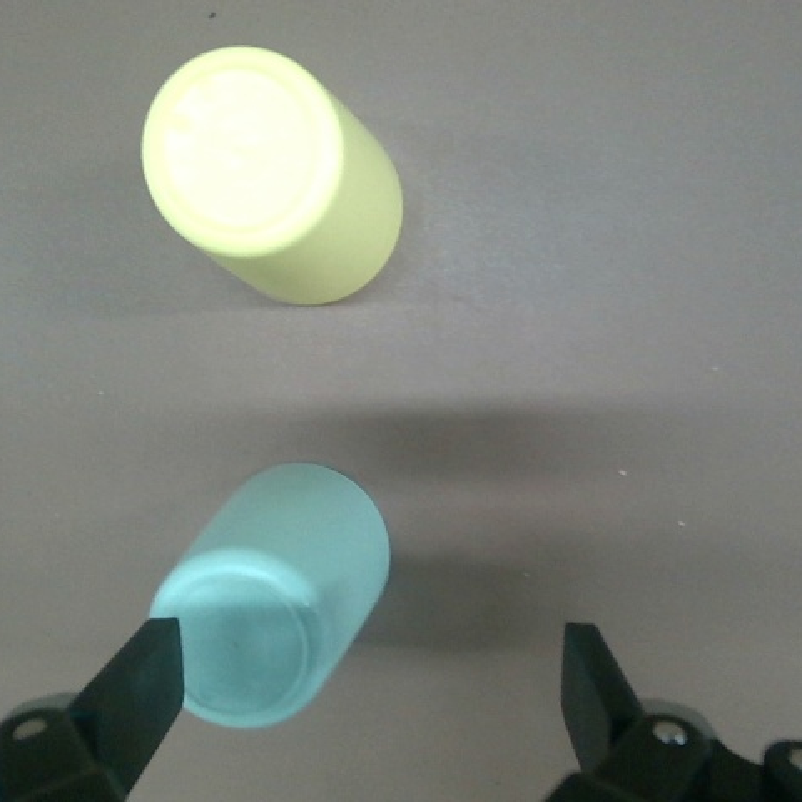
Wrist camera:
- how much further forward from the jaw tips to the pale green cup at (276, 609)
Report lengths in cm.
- Approximately 2.0 centimetres.
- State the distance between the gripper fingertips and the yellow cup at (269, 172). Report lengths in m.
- I estimate 0.126 metres.
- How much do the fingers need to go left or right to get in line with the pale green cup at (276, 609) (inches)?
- For the pale green cup at (276, 609): 1.2 inches left.
